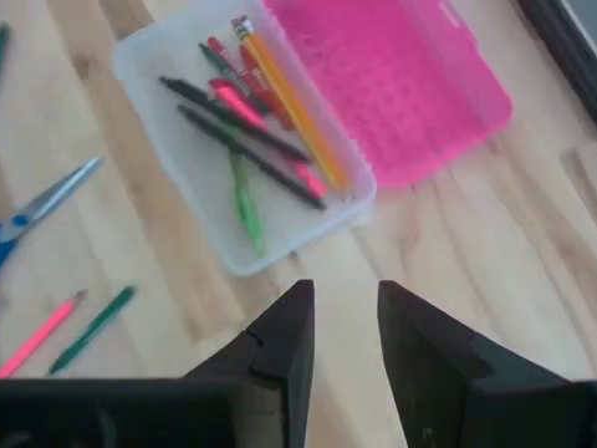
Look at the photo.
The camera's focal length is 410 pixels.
Prompt: If the image were mistakenly rotated a full 360 degrees, which side of centre would the pink pencil at [65, 310] land on, left or right?
Response: left

Prompt: If you numbered the green pen at [110, 312] and the yellow pencil at [253, 42] from right to left, which would get number 1: the yellow pencil at [253, 42] or the green pen at [110, 312]?
Response: the yellow pencil

Prompt: Which way in the image would the pink pencil at [65, 310] need to slide to cover the yellow pencil at [253, 42], left or right?
Response: right

